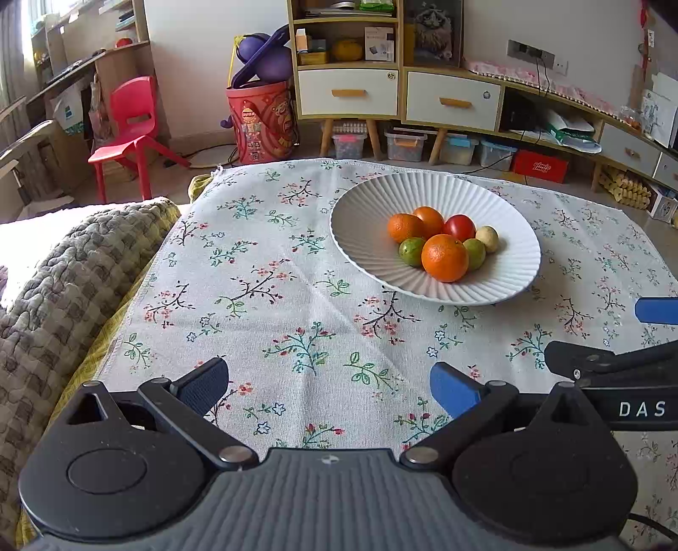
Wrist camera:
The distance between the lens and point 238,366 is 0.233 m.
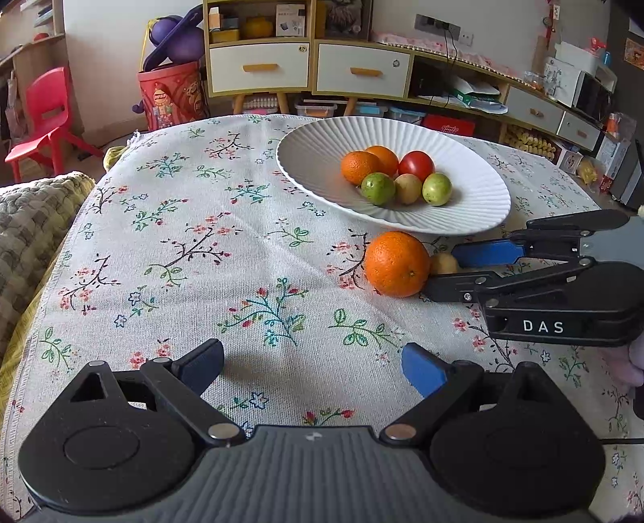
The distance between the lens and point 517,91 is 0.972 m.
